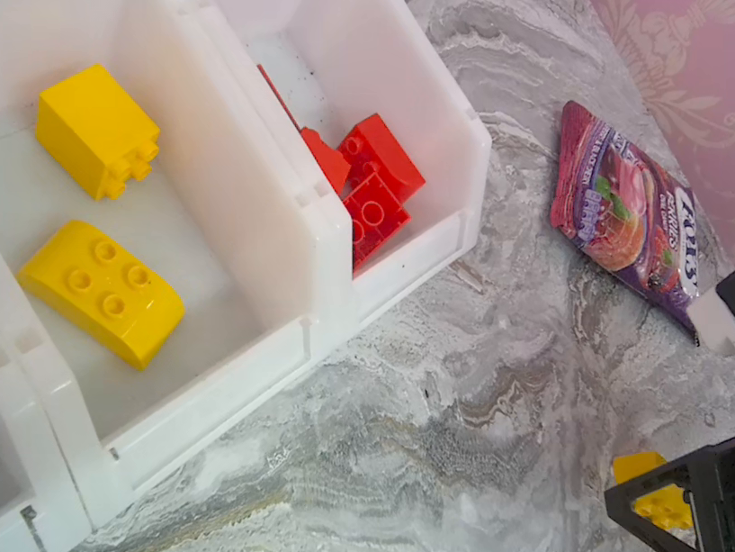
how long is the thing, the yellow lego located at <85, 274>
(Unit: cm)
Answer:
6.0 cm
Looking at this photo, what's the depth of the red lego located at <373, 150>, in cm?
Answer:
33.9 cm
